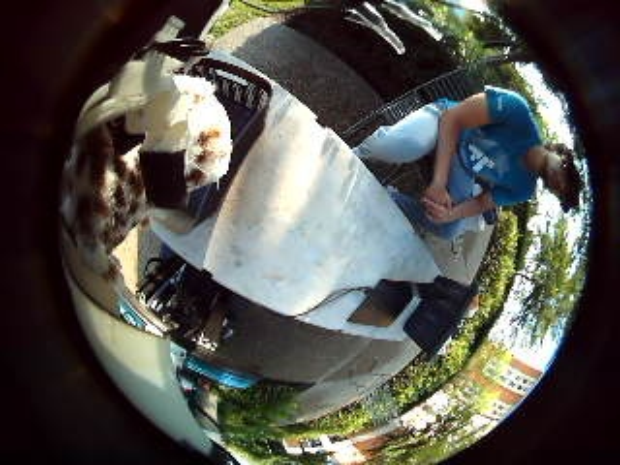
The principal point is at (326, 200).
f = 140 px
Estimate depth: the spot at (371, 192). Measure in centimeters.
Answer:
49.7 centimeters
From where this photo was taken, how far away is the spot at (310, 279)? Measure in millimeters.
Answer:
467 millimeters
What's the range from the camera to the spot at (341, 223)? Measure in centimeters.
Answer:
47.3 centimeters
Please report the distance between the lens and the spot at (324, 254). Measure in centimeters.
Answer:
46.7 centimeters
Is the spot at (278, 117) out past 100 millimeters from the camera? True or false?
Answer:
true
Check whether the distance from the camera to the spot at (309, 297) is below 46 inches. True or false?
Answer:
true
